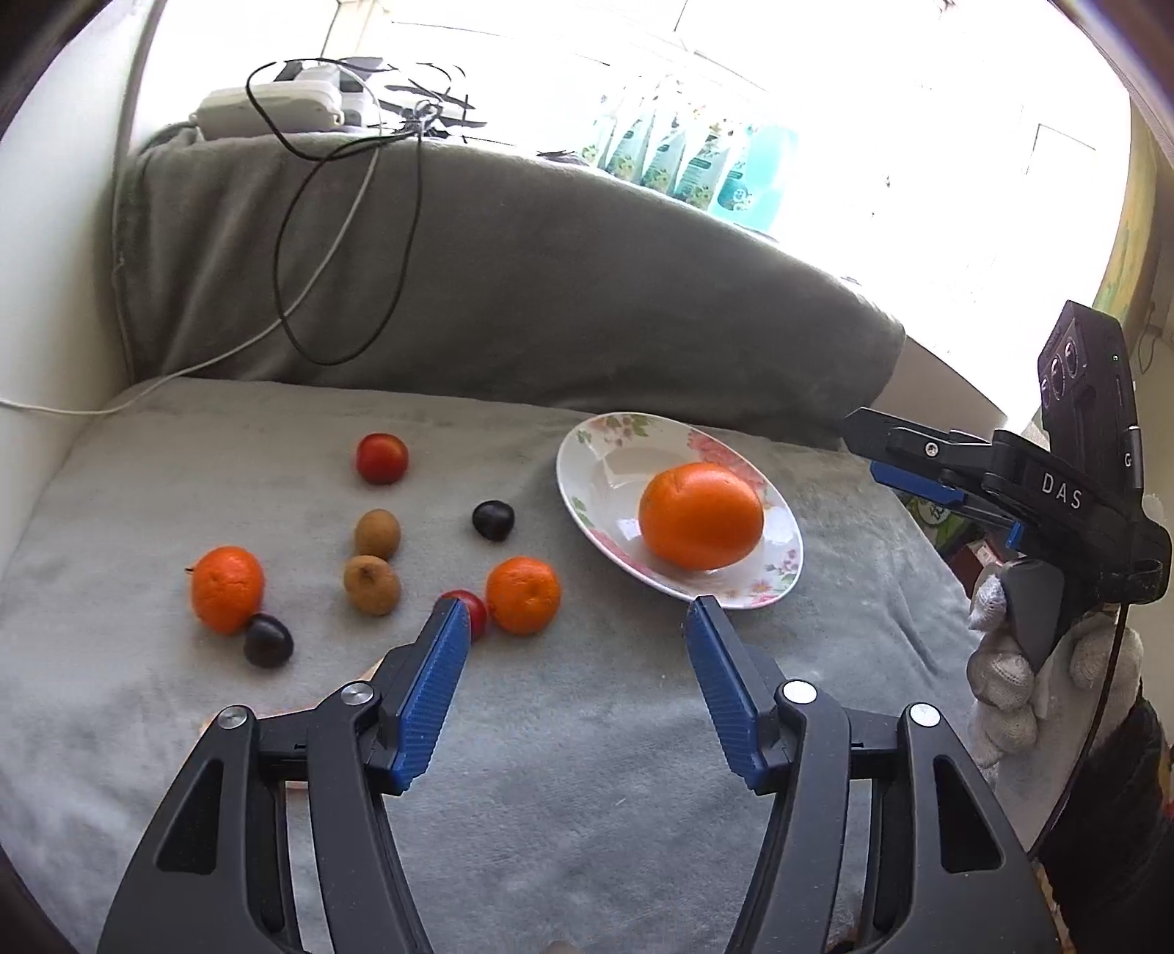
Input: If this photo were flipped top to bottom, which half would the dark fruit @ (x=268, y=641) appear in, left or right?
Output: left
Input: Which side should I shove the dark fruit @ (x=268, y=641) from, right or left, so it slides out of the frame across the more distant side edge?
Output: left
